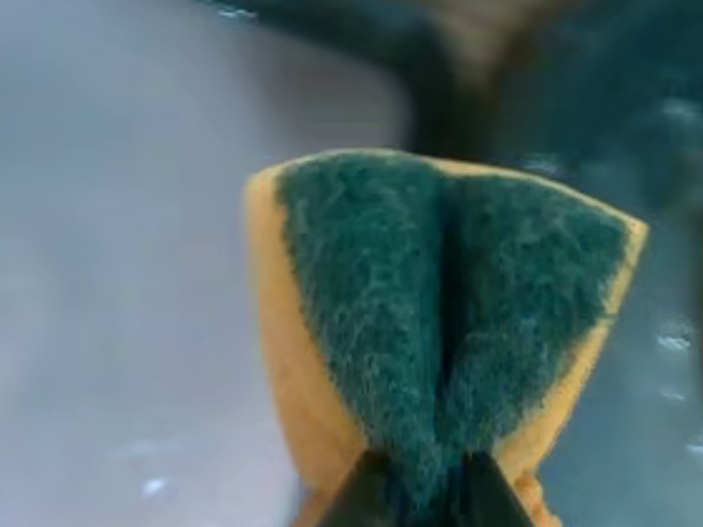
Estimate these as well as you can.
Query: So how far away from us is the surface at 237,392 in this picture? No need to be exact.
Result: 25 centimetres
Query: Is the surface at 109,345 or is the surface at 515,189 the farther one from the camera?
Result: The surface at 109,345
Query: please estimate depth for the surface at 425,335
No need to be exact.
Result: 10 centimetres
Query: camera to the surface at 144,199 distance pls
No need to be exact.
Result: 25 centimetres
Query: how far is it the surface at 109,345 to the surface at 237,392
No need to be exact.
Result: 4 centimetres
